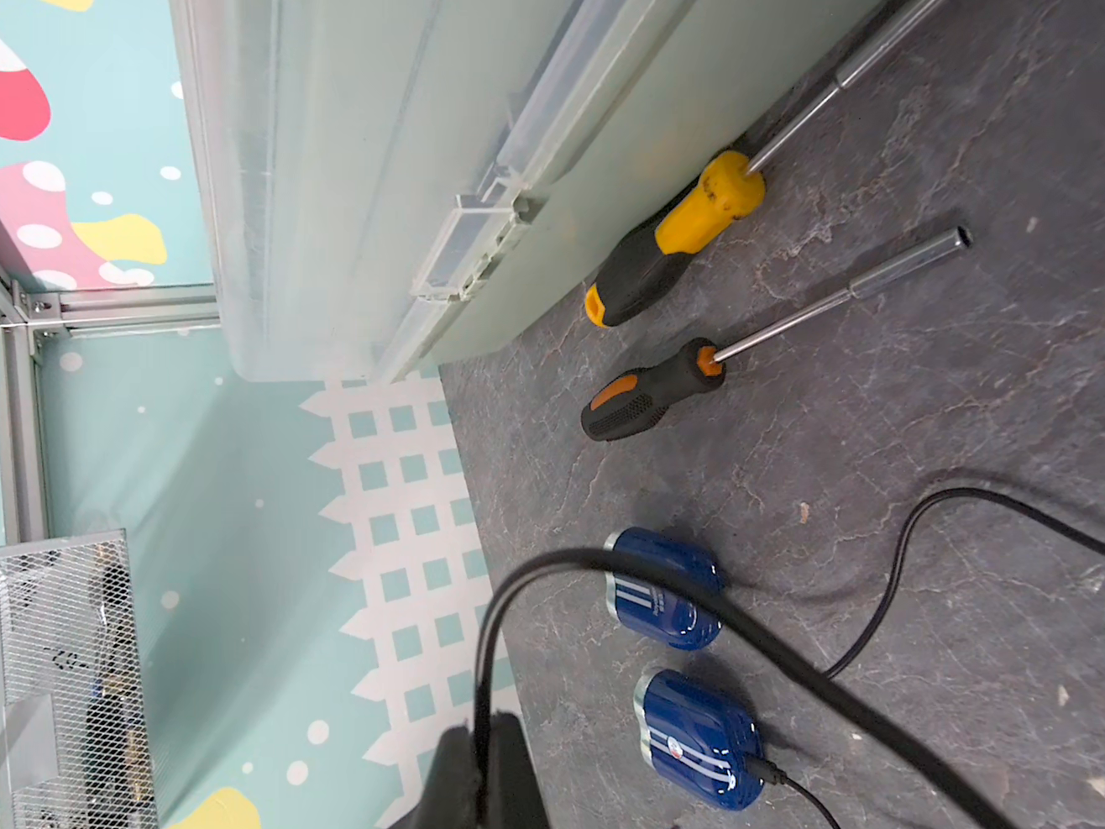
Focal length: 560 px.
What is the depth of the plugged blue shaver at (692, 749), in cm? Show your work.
Real size ~ 5.5 cm
Edge pixels: (674, 783), (723, 695)
Apparent size = sqrt((723 - 674)**2 + (783 - 695)**2) = 101 px
Depth = focal length * real size / apparent size = 560 * 5.5 / 101 = 30.5 cm
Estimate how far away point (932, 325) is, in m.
0.192
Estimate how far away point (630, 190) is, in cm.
25.1
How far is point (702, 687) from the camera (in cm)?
30.5
